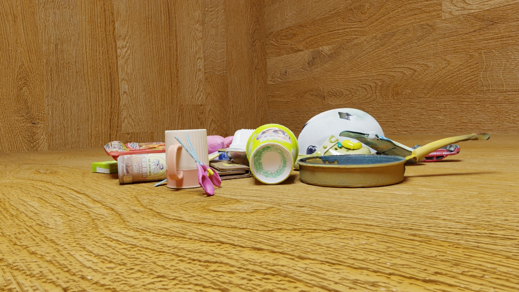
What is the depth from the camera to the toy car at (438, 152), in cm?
93.4
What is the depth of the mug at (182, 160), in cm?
69.5
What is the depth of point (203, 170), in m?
0.618
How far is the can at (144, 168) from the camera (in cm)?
78.1
